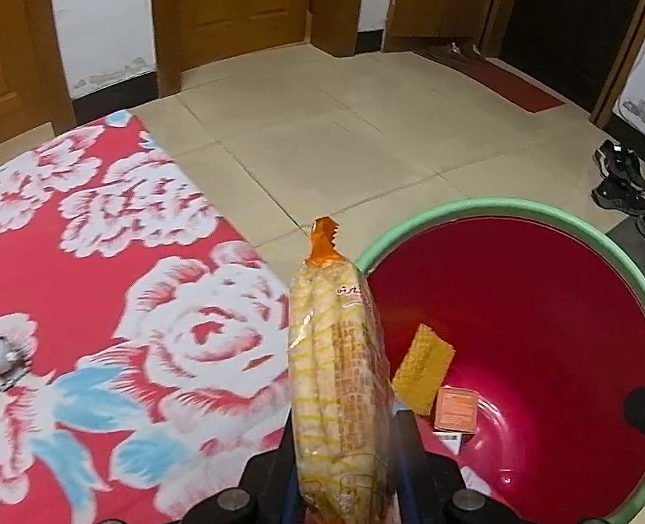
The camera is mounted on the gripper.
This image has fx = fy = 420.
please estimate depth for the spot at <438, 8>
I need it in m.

approx. 1.941 m

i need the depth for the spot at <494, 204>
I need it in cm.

approx. 28.7 cm

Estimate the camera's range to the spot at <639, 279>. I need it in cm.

approx. 23.6 cm

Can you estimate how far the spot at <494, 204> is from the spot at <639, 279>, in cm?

approx. 12.2 cm

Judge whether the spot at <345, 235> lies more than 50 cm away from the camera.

yes

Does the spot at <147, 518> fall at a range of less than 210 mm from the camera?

yes

